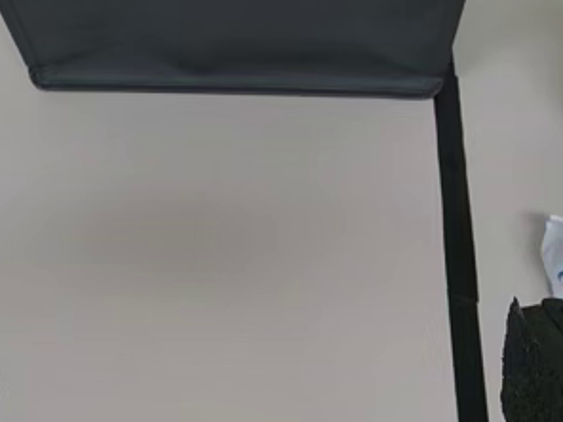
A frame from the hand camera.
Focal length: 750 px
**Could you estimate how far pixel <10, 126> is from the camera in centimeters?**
54.2

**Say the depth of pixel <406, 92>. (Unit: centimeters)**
55.0

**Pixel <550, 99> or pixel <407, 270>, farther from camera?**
pixel <550, 99>

